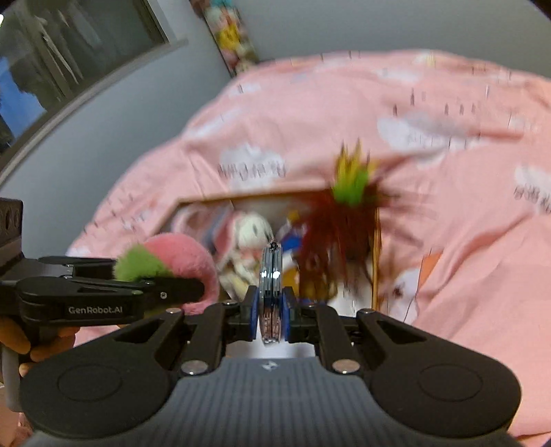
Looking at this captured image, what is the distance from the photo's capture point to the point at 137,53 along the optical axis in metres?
1.194

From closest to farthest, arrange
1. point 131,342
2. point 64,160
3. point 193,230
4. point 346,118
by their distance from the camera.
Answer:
point 131,342 → point 193,230 → point 346,118 → point 64,160

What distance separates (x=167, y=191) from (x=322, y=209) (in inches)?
14.17

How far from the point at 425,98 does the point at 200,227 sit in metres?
0.476

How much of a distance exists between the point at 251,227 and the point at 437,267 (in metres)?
0.218

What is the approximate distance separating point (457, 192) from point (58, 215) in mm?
1409

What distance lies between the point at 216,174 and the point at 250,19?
5.460ft

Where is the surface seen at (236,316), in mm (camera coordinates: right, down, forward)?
(-12, 30, 87)

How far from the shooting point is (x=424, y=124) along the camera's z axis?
37.4 centimetres

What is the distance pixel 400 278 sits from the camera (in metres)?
0.243

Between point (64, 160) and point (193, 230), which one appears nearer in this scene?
point (193, 230)

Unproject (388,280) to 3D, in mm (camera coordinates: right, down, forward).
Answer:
(127, 54, 252)

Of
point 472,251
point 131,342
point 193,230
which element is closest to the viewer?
point 131,342

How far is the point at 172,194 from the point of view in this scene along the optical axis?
47.9 centimetres

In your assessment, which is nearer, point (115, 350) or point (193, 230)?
point (115, 350)

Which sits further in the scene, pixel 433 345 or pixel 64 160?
pixel 64 160

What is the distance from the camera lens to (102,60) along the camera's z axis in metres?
1.035

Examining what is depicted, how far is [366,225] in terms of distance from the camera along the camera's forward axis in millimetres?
212

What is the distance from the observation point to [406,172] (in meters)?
0.345

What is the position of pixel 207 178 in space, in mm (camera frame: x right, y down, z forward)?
(-123, -101, 485)

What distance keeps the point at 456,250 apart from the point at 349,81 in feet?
1.451

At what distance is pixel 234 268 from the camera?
11.52 inches

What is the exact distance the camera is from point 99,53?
1.004m
